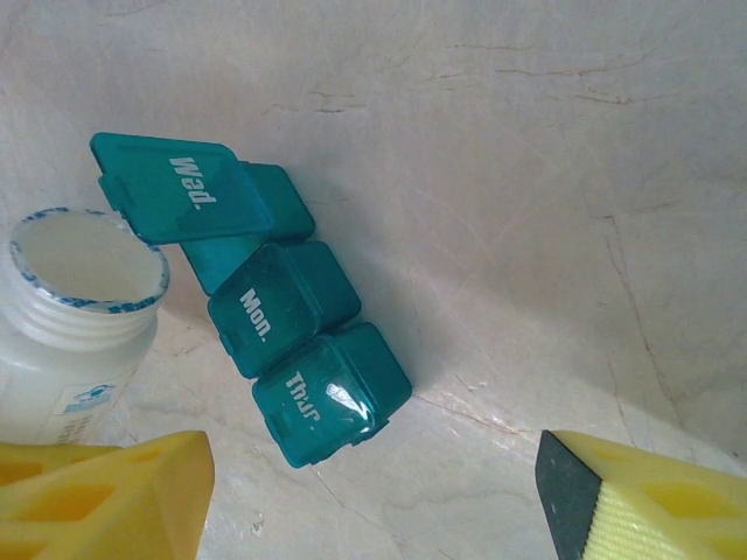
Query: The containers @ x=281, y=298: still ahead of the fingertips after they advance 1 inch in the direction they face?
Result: Yes.
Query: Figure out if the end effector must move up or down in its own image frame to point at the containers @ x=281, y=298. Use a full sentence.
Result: Judging by the wrist camera, the tool tip reaches alignment with the containers @ x=281, y=298 by moving up.
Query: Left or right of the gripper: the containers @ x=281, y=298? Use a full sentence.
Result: With respect to the fingers, the containers @ x=281, y=298 are located on the left.
